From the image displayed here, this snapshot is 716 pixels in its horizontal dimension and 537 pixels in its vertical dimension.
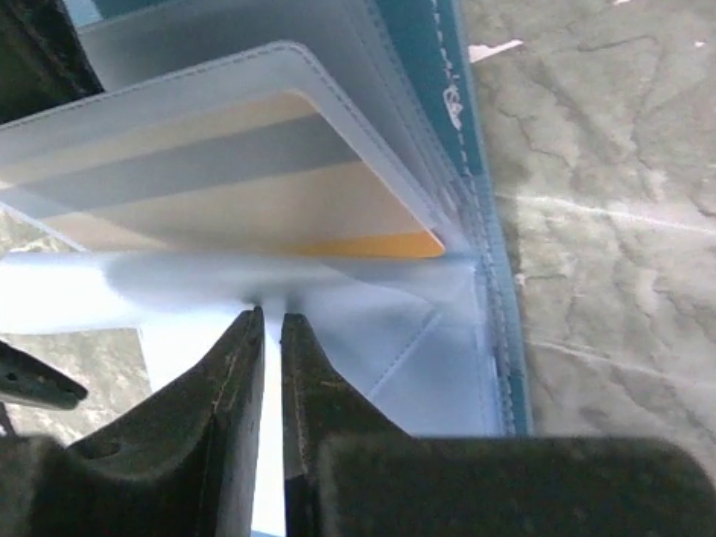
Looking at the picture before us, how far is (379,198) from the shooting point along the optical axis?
4.38 inches

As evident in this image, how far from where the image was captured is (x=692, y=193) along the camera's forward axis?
0.375 feet

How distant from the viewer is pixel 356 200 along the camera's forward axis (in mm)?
112

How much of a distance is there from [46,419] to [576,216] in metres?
0.196

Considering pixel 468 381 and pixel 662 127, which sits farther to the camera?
pixel 468 381

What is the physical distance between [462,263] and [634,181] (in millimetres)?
33

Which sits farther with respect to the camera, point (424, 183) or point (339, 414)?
point (424, 183)

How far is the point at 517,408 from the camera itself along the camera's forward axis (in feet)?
0.458

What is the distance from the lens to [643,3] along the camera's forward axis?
0.108m

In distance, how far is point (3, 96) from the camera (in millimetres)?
107

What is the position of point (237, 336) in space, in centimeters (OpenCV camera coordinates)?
(-2.3, 1.3, 12.2)

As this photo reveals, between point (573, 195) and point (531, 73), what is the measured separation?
0.91 inches

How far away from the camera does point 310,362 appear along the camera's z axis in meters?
0.108

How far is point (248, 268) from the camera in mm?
137

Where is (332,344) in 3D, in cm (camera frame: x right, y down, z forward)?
(-0.6, 1.6, 14.4)

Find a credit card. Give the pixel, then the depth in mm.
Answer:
(218, 178), 111 mm
